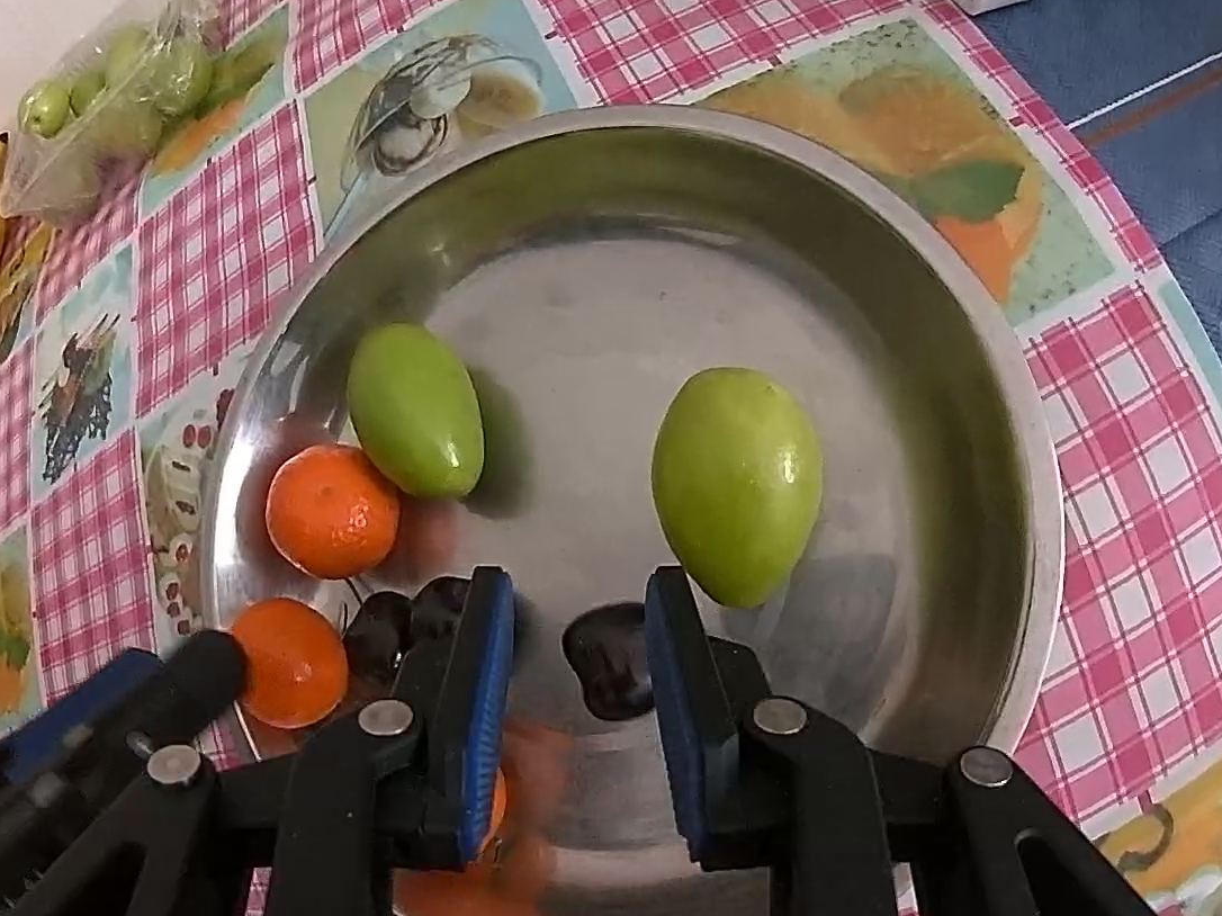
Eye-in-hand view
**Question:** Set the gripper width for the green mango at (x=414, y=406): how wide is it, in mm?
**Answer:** 37 millimetres

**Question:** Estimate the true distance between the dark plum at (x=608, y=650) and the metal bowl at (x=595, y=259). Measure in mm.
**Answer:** 116 millimetres

